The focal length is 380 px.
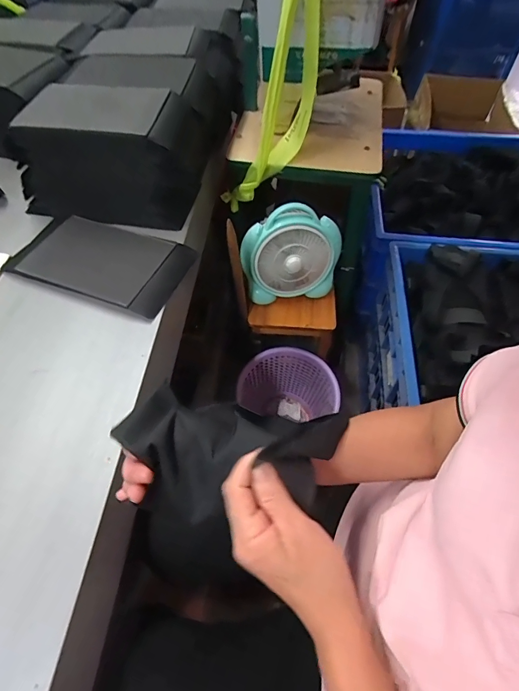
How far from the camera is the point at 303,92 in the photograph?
2.600 ft

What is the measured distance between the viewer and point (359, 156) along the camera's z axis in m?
0.838

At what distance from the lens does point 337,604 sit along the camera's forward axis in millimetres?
267

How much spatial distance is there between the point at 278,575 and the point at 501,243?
1088mm

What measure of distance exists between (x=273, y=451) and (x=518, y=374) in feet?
0.601

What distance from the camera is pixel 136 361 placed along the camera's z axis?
0.549 metres

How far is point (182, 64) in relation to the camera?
0.749 meters

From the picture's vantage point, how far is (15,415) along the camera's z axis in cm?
49.7

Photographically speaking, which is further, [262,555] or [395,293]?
[395,293]

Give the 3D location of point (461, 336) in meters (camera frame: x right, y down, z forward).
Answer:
(0.460, -0.020, 0.873)

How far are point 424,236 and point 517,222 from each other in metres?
0.437

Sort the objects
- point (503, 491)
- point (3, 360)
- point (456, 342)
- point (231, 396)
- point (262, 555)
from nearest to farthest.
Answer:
1. point (503, 491)
2. point (262, 555)
3. point (3, 360)
4. point (456, 342)
5. point (231, 396)

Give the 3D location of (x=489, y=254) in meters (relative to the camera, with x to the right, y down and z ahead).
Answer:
(0.594, -0.236, 0.991)

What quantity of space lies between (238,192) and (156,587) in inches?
31.00

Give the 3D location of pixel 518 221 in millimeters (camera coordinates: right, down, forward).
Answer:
(836, -402, 1240)

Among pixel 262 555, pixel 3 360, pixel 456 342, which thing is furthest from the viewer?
pixel 456 342

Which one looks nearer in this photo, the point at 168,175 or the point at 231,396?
the point at 168,175

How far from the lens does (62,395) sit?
512 millimetres

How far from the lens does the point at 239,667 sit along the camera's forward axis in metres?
0.534

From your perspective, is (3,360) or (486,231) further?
(486,231)

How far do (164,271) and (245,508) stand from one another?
1.447ft

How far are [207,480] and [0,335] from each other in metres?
0.425

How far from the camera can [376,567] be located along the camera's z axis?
1.104 feet
